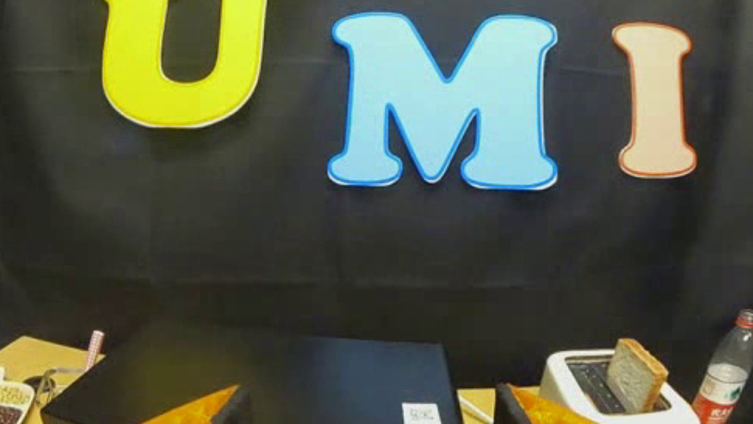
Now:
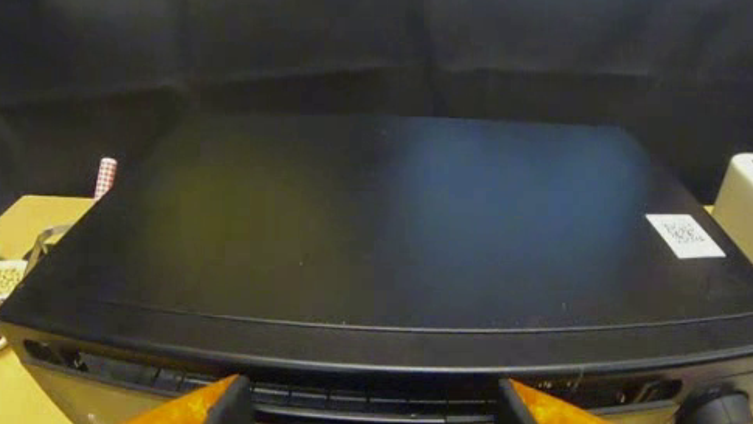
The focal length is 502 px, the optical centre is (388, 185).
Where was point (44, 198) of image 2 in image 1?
[42, 342]
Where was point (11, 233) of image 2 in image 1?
[15, 363]
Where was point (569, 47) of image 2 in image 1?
[449, 265]
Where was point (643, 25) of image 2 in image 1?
[515, 243]
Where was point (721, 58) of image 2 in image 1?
[591, 260]
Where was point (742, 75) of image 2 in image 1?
[615, 271]
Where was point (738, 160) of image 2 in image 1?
[552, 358]
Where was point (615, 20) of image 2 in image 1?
[490, 241]
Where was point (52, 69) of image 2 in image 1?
[56, 244]
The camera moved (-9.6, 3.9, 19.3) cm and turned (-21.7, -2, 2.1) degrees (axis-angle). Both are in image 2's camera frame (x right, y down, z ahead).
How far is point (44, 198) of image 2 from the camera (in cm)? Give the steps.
In image 1: (42, 342)
Lens distortion: too large to triangulate
Depth by eye ≈ 61.0 cm
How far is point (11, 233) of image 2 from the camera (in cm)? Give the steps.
In image 1: (15, 363)
Lens distortion: too large to triangulate
Depth by eye ≈ 50.0 cm
